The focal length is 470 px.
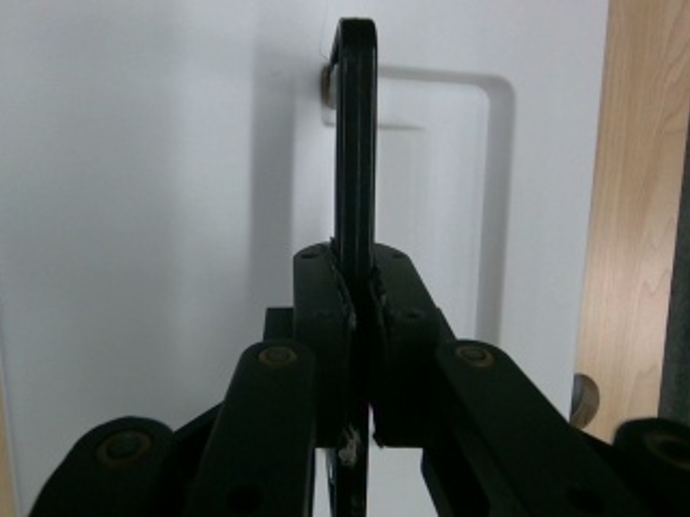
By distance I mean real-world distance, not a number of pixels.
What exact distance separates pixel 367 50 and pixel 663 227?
38.5cm

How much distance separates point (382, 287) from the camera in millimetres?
90

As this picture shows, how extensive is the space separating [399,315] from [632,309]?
377 millimetres

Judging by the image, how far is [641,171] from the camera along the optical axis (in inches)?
14.70

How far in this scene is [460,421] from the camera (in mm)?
66

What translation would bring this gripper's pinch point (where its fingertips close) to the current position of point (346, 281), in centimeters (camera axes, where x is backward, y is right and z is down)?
(1.6, 0.0, -0.2)

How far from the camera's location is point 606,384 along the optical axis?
389 mm

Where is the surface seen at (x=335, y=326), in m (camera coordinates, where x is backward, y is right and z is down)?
(-0.080, -0.002, 0.012)

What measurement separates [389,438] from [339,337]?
0.066 feet

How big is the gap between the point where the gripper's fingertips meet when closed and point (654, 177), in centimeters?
36.2

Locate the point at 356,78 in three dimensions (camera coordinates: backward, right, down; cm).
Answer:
(-8.9, 0.2, -3.4)

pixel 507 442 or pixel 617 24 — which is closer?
pixel 507 442

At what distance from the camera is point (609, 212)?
0.37m

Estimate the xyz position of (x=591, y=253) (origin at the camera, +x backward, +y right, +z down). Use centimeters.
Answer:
(-37.0, 18.6, -0.4)

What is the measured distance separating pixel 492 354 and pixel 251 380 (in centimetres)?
3.9

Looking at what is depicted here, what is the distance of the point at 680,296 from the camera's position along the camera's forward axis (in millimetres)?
1239

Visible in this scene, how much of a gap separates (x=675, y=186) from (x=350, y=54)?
0.39 meters

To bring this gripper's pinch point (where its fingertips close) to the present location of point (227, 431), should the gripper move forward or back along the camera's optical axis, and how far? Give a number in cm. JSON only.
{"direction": "back", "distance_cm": 5.5}

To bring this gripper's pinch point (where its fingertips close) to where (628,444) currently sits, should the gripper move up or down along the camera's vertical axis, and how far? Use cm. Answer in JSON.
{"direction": "down", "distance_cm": 1.7}

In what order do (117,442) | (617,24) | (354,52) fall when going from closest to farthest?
1. (117,442)
2. (354,52)
3. (617,24)

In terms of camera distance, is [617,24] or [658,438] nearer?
[658,438]

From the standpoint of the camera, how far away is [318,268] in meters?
0.10

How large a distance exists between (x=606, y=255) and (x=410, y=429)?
34.8 centimetres

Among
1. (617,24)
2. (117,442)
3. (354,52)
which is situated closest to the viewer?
(117,442)

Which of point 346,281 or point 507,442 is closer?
point 507,442

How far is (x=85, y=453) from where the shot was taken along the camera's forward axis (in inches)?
2.12

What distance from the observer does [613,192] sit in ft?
1.21
